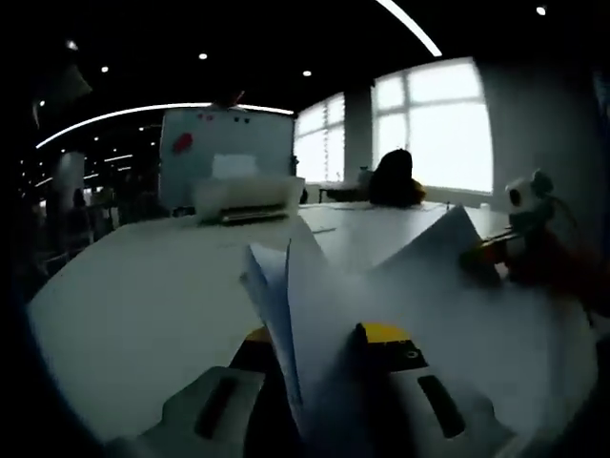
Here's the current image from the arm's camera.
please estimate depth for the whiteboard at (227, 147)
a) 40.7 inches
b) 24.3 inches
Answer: a
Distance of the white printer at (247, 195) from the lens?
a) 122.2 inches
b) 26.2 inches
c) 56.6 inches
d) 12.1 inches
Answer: b
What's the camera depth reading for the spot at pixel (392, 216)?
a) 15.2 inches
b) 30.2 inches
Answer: b
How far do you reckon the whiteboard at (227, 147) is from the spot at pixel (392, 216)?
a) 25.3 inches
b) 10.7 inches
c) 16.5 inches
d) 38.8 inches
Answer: d
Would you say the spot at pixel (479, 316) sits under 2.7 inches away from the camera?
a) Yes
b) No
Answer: b
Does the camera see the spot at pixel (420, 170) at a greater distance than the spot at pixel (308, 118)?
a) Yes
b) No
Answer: b
